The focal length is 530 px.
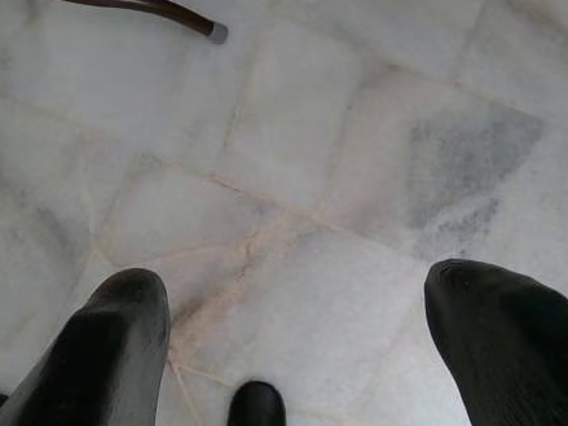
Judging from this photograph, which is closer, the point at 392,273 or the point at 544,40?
the point at 392,273

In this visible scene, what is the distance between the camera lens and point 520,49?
774 millimetres

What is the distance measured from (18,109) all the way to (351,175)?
0.47 m

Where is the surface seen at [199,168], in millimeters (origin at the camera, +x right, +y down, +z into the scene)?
(-114, -59, 701)

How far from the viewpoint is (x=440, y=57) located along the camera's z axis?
2.500 feet

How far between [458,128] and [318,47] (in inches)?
8.79

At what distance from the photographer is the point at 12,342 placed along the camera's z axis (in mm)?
632

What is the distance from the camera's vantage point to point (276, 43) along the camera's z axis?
756 mm

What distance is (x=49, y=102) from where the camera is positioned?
2.358 feet

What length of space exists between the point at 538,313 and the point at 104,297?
6.3 cm

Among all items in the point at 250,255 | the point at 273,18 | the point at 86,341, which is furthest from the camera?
the point at 273,18

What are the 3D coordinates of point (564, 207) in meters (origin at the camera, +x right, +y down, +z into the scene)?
(0.367, -0.006, 0.716)

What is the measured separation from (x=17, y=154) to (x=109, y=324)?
2.361ft

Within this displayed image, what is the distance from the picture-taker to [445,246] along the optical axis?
2.269 ft

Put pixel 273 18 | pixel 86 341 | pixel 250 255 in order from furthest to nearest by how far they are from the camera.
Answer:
pixel 273 18
pixel 250 255
pixel 86 341

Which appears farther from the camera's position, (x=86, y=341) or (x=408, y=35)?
(x=408, y=35)

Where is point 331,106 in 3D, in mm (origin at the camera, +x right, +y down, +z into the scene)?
(64, -145, 734)

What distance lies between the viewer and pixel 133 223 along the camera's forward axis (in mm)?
678

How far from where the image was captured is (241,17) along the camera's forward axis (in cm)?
76.5

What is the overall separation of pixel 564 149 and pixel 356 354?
0.40 m

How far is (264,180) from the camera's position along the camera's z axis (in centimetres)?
70.1

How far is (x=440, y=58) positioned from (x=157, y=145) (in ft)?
1.35

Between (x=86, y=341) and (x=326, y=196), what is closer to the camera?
(x=86, y=341)
